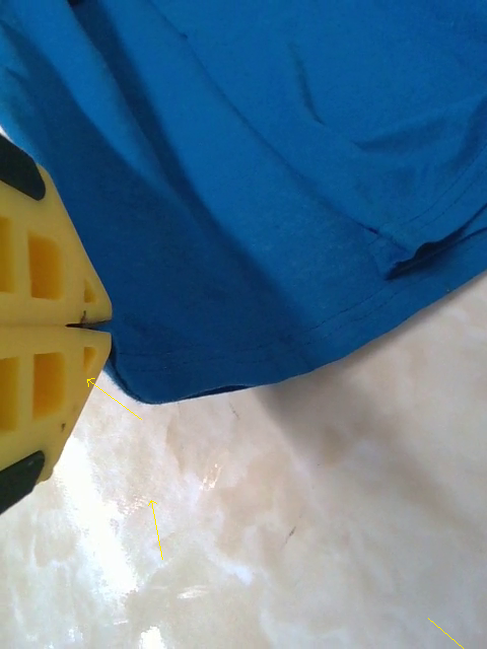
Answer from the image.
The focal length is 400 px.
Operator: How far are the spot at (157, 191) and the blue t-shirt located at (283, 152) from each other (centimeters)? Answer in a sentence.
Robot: Measured point to point, the spot at (157, 191) and the blue t-shirt located at (283, 152) are 7.1 cm apart.
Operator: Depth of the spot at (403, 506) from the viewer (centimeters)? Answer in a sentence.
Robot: The distance from the camera to the spot at (403, 506) comes out to 13.7 cm.
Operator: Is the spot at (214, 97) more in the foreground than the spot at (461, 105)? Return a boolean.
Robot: False
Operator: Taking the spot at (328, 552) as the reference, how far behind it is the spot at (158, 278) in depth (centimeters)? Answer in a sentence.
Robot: With the spot at (328, 552) set to zero depth, the spot at (158, 278) sits at 6.0 cm.
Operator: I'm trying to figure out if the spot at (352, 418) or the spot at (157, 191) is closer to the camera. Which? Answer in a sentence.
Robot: When the spot at (352, 418) and the spot at (157, 191) are compared by distance to the camera, the closer is the spot at (352, 418).
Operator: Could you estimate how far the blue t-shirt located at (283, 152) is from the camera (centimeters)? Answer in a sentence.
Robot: The depth of the blue t-shirt located at (283, 152) is 21.3 cm.
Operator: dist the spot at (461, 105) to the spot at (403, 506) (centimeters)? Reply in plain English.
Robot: Straight-line distance, the spot at (461, 105) to the spot at (403, 506): 18.5 cm.
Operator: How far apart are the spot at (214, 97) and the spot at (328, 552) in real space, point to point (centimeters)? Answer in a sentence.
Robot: The 3D distance between the spot at (214, 97) and the spot at (328, 552) comes to 24.4 cm.
